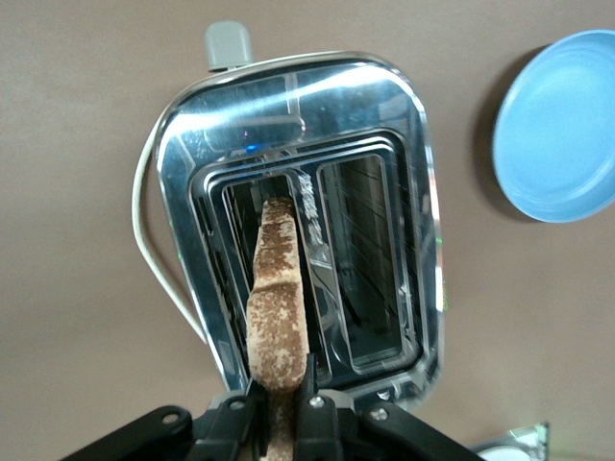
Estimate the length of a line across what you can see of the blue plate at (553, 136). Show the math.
True size ≈ 19.2 cm
Edge pixels: (553, 44), (553, 222)
Apparent size = 222 - 44 = 178 px
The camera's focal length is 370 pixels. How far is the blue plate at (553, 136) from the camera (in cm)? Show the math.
Distance = focal length × true size / apparent size = 370 × 19.2 / 178 = 39.9 cm
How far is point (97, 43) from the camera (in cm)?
32.1
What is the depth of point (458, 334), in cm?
48.5
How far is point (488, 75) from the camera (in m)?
0.387
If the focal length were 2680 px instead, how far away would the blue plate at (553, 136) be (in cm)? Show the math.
Distance = focal length × true size / apparent size = 2680 × 19.2 / 178 = 289.1 cm
